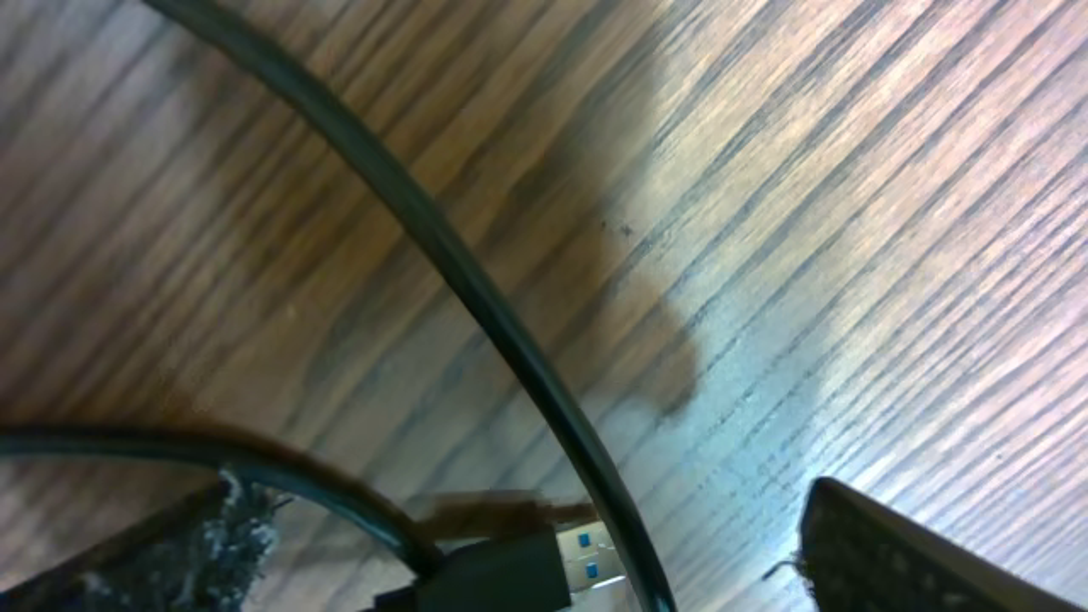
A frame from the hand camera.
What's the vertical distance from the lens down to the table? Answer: 3.4 in
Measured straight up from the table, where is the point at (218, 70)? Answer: 0.0 in
